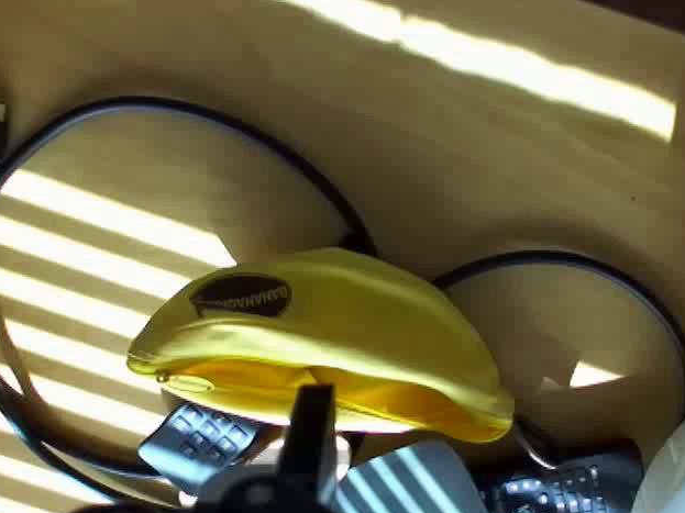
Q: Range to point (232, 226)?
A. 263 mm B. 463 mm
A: B. 463 mm
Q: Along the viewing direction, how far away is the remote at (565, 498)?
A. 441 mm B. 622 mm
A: A. 441 mm
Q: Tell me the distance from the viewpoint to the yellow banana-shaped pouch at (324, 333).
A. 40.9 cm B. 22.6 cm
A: A. 40.9 cm
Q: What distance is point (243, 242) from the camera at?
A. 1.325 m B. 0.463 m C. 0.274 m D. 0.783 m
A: B. 0.463 m
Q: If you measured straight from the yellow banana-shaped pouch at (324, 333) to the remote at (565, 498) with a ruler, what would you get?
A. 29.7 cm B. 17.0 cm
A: B. 17.0 cm
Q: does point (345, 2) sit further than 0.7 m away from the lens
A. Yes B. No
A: B. No
